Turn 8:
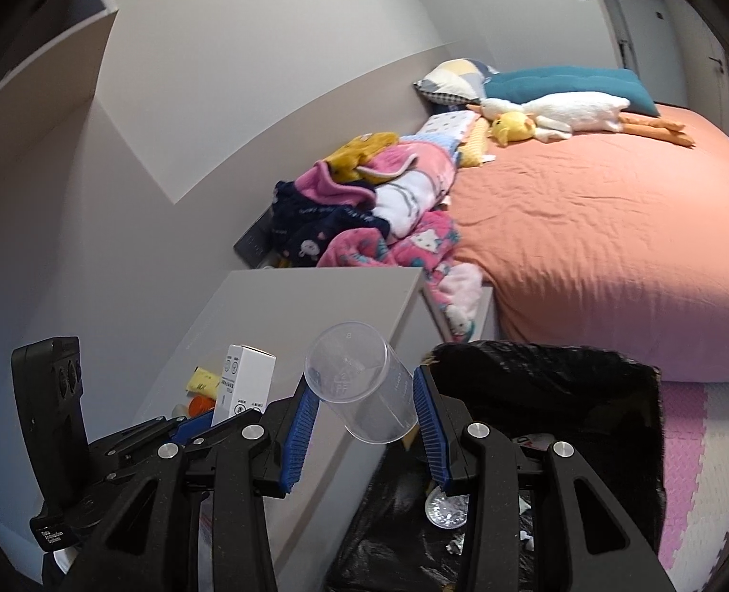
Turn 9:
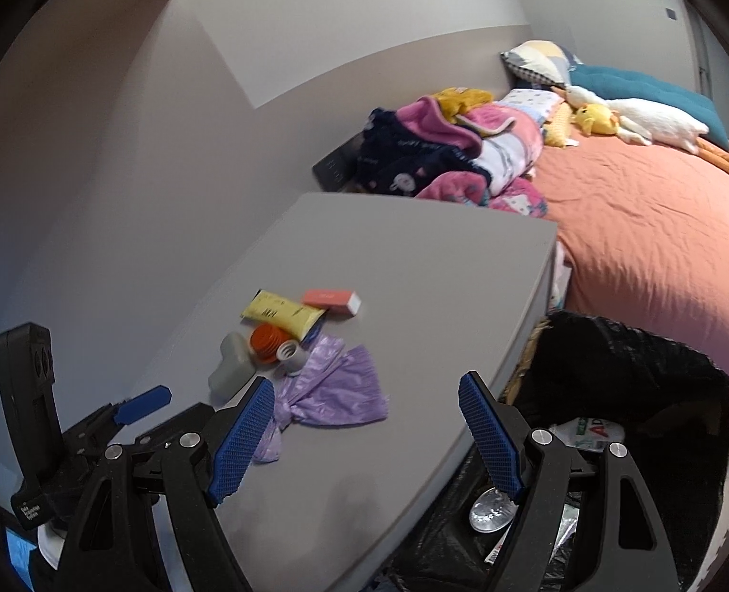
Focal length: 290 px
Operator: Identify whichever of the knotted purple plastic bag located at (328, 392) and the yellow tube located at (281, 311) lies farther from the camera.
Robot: yellow tube
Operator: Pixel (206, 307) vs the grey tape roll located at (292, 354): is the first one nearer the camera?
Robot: no
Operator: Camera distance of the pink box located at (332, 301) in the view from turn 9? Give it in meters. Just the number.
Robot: 0.312
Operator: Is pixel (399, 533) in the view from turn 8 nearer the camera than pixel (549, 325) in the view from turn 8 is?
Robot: yes
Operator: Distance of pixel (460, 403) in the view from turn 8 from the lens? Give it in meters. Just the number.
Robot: 0.093
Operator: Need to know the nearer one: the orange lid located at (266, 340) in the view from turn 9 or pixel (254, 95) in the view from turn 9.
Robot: orange lid located at (266, 340) in the view from turn 9
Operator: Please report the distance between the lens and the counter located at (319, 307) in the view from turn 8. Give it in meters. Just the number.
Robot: 0.402
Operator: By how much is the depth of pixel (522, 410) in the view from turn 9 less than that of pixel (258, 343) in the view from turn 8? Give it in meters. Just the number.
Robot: 0.073
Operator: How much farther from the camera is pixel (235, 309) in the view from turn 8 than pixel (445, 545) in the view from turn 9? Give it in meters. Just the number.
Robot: 0.306
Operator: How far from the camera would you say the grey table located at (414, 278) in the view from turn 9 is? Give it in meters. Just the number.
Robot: 0.312
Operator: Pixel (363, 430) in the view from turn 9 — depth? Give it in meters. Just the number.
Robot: 0.226
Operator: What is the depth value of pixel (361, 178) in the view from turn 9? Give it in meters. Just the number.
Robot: 0.627
